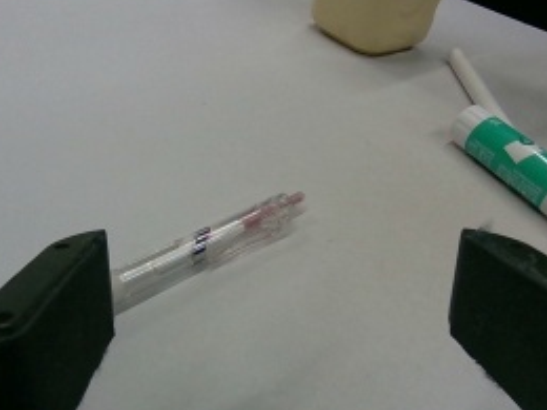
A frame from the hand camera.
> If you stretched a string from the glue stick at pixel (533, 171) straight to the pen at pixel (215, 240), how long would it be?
About 17.4 centimeters.
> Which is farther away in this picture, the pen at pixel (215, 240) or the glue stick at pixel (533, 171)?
It would be the glue stick.
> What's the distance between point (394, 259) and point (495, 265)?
About 12.3 centimeters.
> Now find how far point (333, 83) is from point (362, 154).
Looks like 9.0 centimeters.
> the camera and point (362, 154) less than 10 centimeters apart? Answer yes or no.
No
